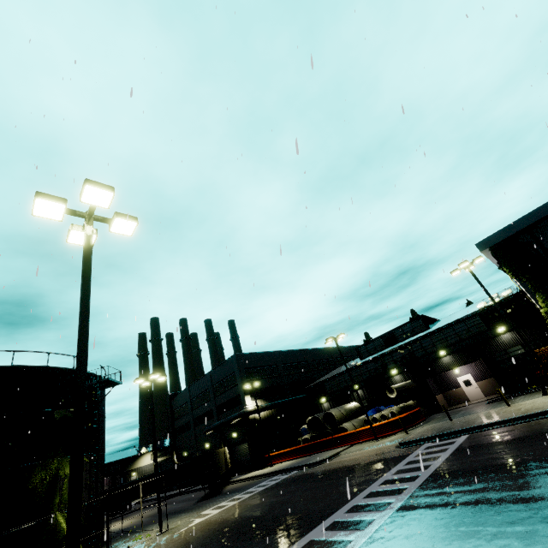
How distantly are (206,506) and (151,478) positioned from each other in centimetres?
2409

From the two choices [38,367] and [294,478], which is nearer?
[38,367]

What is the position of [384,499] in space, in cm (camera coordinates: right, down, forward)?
(432, 886, 1076)

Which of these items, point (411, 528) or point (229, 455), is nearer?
point (411, 528)

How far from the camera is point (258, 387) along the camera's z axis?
135ft

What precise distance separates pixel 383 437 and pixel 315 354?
1146 inches

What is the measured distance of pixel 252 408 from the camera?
37.2m

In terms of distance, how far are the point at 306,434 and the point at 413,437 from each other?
20.8m

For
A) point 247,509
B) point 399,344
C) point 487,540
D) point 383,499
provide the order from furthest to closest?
point 399,344, point 247,509, point 383,499, point 487,540

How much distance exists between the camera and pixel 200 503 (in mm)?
25219

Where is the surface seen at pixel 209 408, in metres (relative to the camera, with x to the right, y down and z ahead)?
(-10.64, 22.19, 45.09)

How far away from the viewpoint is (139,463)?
2566 inches

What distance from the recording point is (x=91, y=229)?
7574 millimetres

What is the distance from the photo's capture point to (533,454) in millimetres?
10125

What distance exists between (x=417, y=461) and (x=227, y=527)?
10.6 metres

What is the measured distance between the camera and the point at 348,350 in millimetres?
62125

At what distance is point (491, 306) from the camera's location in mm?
27641

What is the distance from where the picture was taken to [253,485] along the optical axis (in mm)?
25422

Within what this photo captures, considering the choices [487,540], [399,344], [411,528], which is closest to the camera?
[487,540]

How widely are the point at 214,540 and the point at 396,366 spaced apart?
89.6ft

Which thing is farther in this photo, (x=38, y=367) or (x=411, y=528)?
(x=38, y=367)

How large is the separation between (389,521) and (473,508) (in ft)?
8.29

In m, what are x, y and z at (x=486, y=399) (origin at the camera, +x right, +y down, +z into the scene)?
(20.72, 12.22, 26.69)
